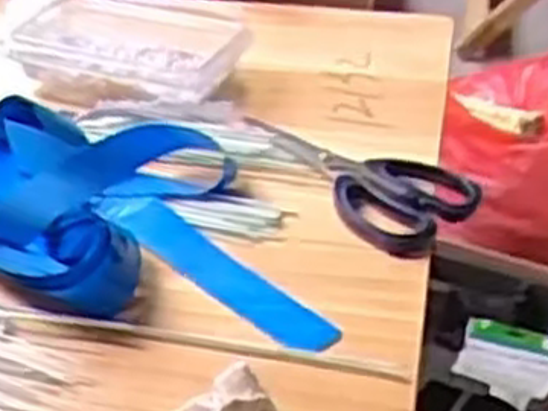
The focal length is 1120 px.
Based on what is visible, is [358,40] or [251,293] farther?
[358,40]

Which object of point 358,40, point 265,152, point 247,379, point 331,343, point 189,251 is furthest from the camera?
point 358,40

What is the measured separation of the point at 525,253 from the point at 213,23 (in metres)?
0.731

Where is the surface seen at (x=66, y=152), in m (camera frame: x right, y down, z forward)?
(-0.144, -0.037, 0.771)

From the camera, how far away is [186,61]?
0.935 m

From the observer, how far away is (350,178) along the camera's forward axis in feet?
2.536

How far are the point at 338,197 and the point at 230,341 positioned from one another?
15.8 centimetres

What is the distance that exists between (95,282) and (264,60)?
33.7 centimetres

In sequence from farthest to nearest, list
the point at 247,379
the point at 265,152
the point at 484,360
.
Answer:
the point at 484,360
the point at 265,152
the point at 247,379

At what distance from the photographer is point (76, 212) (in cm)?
72.7

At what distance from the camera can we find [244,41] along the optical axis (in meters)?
0.933

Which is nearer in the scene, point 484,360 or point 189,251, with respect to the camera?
point 189,251

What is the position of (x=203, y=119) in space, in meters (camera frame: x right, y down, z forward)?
(-0.054, -0.065, 0.846)

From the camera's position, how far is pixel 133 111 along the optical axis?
33.02 inches

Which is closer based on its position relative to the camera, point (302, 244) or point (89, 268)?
point (89, 268)

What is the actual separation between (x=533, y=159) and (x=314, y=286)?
74.8 cm

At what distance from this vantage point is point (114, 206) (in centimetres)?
75.1

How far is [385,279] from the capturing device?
0.703 metres

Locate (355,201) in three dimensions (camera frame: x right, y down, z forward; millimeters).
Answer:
(54, -2, 755)

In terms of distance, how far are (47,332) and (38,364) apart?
2.6 cm

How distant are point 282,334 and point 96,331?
0.356 feet

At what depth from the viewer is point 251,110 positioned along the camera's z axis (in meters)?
0.866

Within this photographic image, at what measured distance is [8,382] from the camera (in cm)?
61.4
